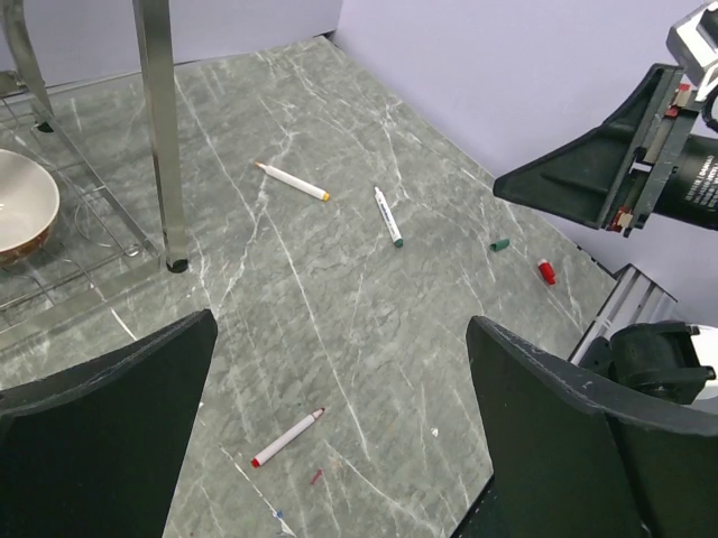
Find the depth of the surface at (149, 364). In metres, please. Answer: 0.103 m
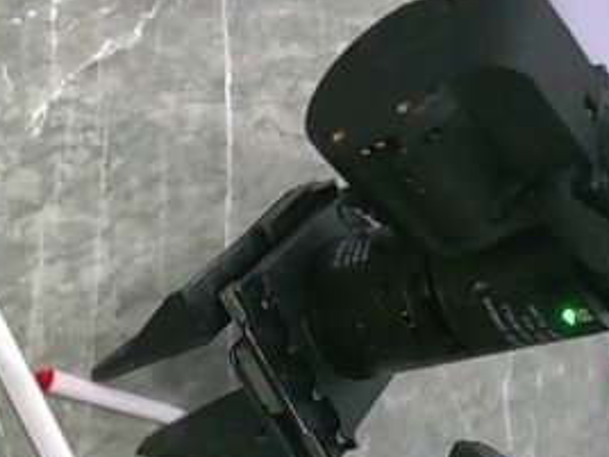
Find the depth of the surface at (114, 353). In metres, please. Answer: 0.367 m
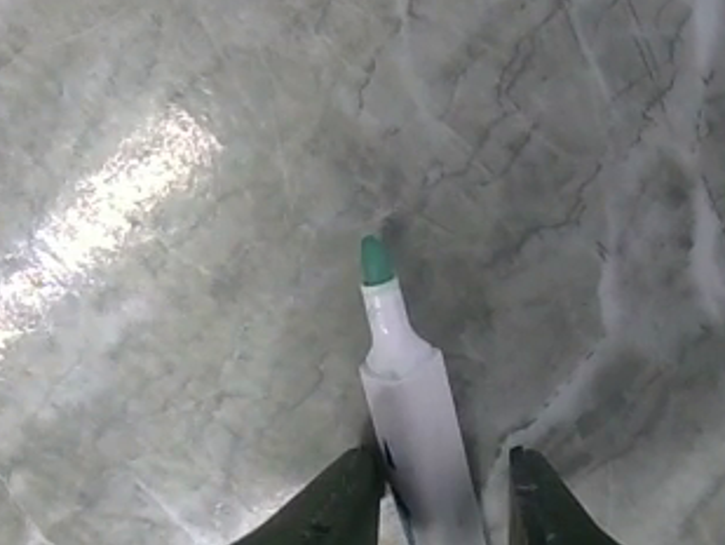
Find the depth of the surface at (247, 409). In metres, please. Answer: 0.148 m
